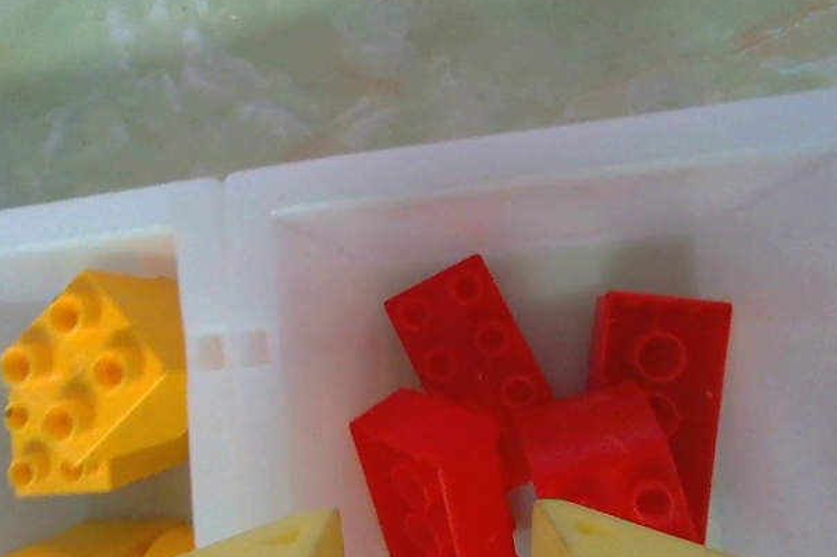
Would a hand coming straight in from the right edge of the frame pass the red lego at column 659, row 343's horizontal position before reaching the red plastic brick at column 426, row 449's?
yes
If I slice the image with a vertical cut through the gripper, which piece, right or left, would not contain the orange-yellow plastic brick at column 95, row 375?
right
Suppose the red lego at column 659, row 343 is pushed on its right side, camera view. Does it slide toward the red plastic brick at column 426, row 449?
yes
